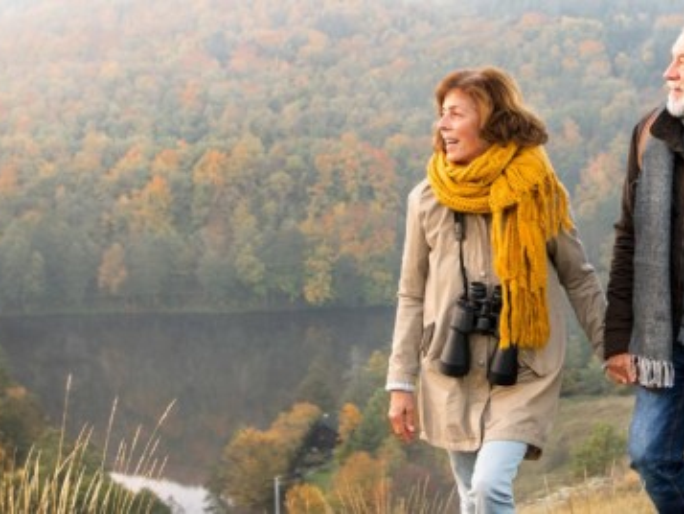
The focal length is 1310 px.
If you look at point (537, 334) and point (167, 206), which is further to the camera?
point (167, 206)

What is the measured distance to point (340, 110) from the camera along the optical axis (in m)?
77.3

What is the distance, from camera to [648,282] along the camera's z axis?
142 inches

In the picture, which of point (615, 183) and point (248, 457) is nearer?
point (248, 457)

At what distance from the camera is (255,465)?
51.6 meters

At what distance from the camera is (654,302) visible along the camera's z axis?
3.60 metres

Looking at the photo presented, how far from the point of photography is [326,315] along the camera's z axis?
63432 mm

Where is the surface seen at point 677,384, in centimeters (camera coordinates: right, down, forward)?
(94, 36, 365)

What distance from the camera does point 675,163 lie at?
3564 millimetres

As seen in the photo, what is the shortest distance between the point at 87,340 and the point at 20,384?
16.4 feet

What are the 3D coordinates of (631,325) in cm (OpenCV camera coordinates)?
(85, 20, 381)

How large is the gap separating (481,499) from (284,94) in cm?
7662

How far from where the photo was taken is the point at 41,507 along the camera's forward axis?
4761 mm

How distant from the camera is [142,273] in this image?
6409 centimetres

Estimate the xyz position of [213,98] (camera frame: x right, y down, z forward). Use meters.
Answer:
(-7.62, -9.41, 78.40)

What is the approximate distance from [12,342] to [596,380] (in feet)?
90.8

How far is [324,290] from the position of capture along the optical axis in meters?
63.7

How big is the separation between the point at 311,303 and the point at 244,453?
12626mm

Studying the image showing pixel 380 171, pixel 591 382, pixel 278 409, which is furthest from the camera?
pixel 380 171

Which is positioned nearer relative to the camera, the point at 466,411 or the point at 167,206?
the point at 466,411

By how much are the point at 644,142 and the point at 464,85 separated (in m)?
0.56

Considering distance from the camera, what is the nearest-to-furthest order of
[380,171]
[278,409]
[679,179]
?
1. [679,179]
2. [278,409]
3. [380,171]

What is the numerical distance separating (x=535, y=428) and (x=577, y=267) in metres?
0.58
